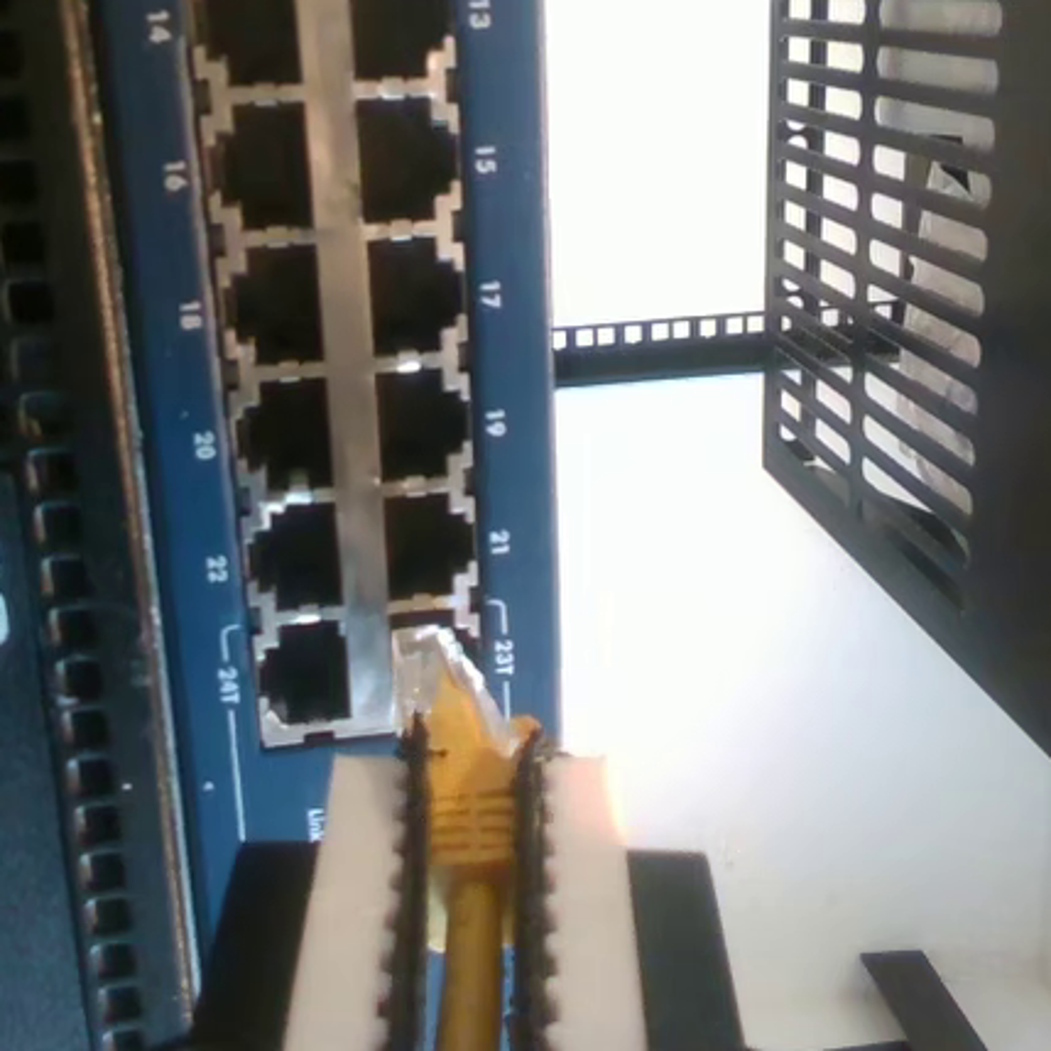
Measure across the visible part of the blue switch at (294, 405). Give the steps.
Physical size ≈ 4.3 cm
Endpoints: (140, 410), (552, 398)
Size in the image = √((552 − 140)² + (410 − 398)²) = 412 px
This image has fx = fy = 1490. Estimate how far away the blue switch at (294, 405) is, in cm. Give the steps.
Depth = focal length × physical size / size in the image = 1490 × 4.3 / 412 = 15.6 cm
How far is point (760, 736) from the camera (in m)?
2.609
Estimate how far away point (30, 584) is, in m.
0.149
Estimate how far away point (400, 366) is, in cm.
15.8
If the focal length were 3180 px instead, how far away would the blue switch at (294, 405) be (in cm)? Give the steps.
Depth = focal length × physical size / size in the image = 3180 × 4.3 / 412 = 33.2 cm
